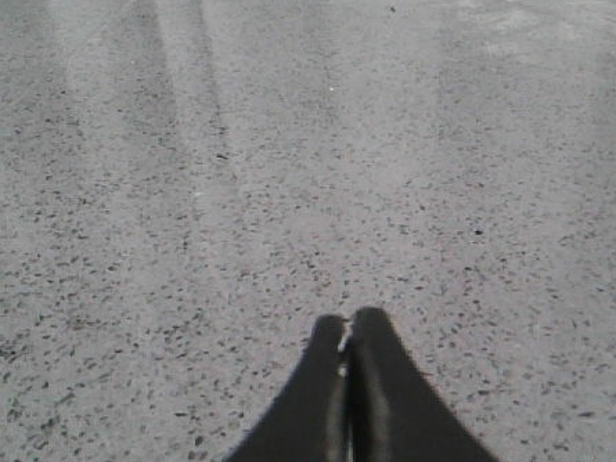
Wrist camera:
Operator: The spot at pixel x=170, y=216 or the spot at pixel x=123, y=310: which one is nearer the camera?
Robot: spot at pixel x=123, y=310
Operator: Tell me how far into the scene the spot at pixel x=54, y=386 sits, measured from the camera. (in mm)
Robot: 208
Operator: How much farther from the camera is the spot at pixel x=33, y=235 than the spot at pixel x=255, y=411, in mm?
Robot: 74
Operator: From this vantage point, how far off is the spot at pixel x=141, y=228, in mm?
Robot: 275
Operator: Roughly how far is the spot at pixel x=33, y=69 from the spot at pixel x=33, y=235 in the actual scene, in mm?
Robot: 187
